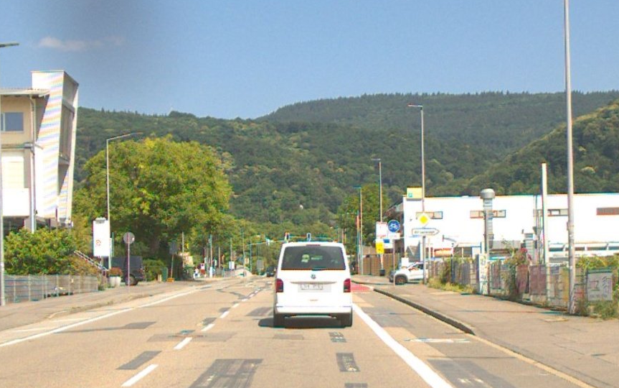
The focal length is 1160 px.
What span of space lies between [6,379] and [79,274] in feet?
143

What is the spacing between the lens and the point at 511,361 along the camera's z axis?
18.0 m

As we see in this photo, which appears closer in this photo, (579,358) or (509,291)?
(579,358)

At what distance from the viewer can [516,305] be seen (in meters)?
31.9

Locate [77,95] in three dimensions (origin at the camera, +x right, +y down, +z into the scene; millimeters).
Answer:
(-15500, -6268, 77936)

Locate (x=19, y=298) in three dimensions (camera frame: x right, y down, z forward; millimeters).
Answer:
(-11514, 3955, 45925)

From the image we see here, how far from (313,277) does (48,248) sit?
4350cm

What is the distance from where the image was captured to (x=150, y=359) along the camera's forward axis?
1801cm

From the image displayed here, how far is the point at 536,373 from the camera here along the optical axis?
16179 millimetres

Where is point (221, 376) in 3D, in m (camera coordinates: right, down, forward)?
(-1.18, 2.33, 15.46)

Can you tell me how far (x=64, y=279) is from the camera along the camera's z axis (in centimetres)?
5487

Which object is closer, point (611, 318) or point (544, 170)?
point (611, 318)

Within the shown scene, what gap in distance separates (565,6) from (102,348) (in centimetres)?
1457

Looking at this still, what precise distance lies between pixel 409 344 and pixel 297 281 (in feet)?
18.4

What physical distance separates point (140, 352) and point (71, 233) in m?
50.3

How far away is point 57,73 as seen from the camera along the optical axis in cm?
7295

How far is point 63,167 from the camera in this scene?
77.4m

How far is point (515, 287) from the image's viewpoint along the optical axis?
37.1m

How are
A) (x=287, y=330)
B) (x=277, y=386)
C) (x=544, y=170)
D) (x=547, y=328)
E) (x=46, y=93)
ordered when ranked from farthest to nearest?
(x=46, y=93) > (x=544, y=170) > (x=287, y=330) > (x=547, y=328) > (x=277, y=386)

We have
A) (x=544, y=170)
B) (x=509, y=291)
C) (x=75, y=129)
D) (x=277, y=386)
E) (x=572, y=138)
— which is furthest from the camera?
(x=75, y=129)

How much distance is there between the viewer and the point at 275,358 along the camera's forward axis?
18.1 m

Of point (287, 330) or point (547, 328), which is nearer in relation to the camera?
point (547, 328)

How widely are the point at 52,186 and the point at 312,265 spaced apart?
48.6 m
